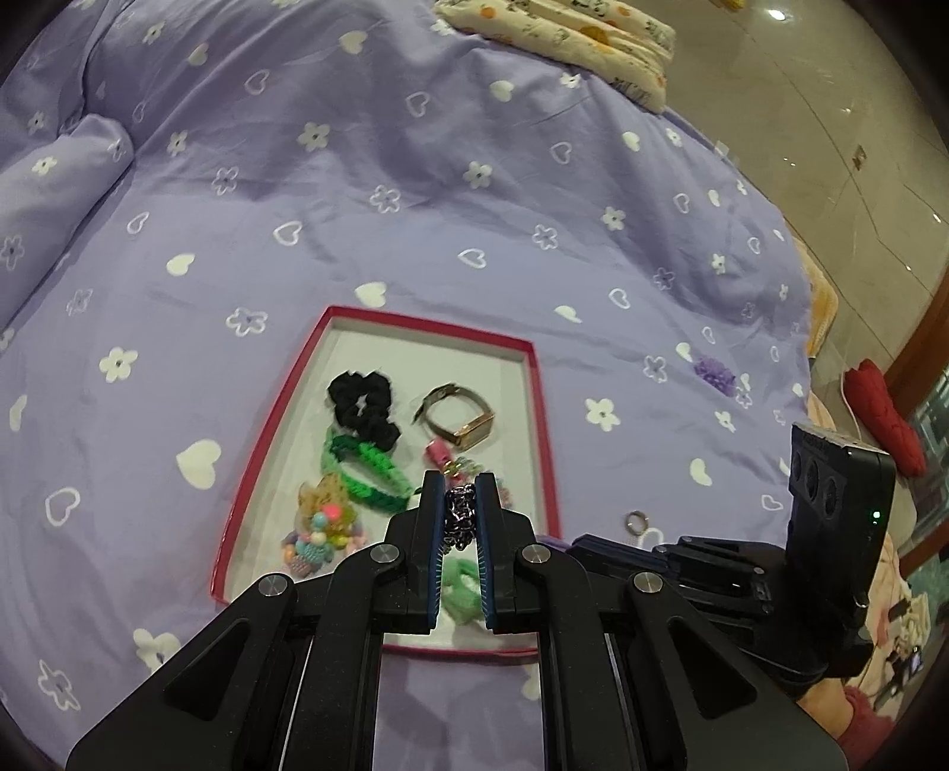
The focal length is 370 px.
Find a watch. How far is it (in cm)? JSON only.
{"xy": [475, 429], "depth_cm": 28.7}
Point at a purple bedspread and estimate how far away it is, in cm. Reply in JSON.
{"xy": [318, 151], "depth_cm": 39.0}
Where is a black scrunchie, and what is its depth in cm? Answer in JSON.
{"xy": [370, 424], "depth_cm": 25.8}
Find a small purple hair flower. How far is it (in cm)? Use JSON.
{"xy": [710, 368], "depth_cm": 46.8}
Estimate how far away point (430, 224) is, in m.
0.462
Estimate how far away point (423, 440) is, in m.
0.293
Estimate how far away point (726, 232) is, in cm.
53.6
